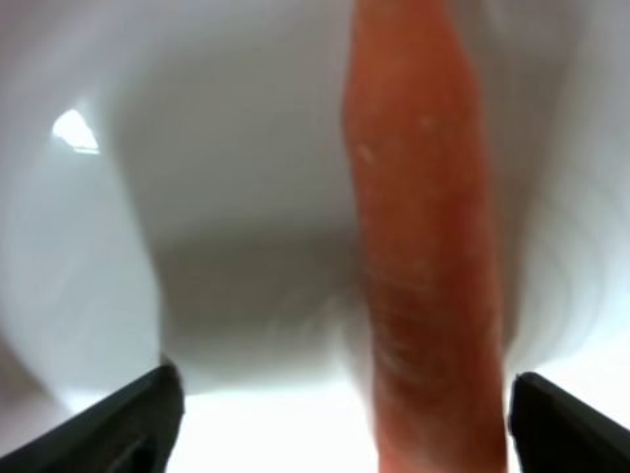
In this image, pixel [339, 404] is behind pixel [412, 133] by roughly 40 mm.
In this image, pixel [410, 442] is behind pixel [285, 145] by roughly 21 mm.
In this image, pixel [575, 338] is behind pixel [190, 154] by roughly 32 mm.
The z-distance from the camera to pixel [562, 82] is 63 mm.
